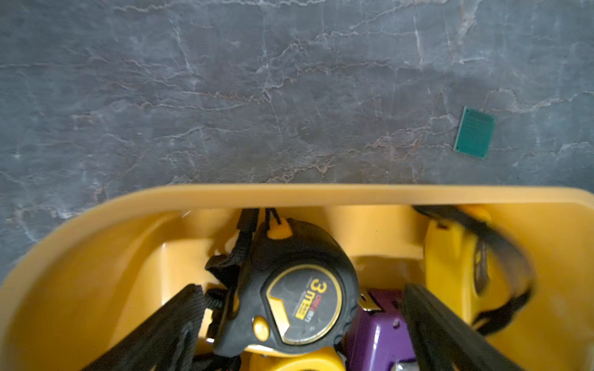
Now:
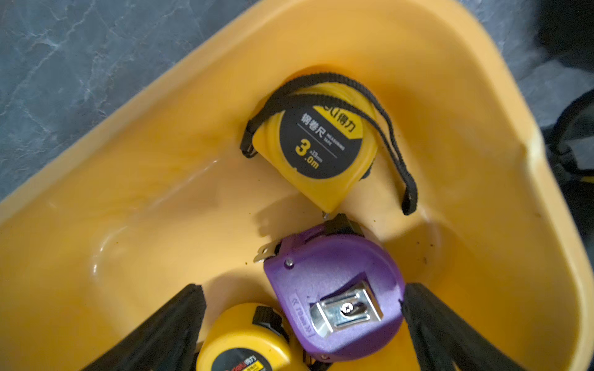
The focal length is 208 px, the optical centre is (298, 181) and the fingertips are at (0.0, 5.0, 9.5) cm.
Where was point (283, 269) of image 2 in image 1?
[390, 326]
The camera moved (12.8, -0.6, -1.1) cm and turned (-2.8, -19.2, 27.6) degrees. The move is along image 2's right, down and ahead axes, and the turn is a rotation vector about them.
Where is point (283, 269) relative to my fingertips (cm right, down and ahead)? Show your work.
Match in image 1: (390, 326)
Lens distortion: small
Without the rotation = (390, 326) rotated by (2.8, 19.2, -27.6) degrees = (564, 260)
Shift in x = 564 - 283 = 281 px
Pixels from centre = 564 - 298 = 266 px
Depth = (focal length * move right - pixels from centre * move ahead) / shift = (208 * 12.8 - 266 * (-1.1)) / 281 = (2662.4 - (-292.6)) / 281 = 2955 / 281 = 10.5 cm
Right of the camera ~ -0.8 cm
Down from the camera ~ 4.2 cm
From the fingertips = (right, down, depth) - fingertips = (-0.8, 4.2, 10.5) - (0.0, 5.0, 9.5) = (-0.8, -0.8, 1.0) cm
Between the fingers? maybe
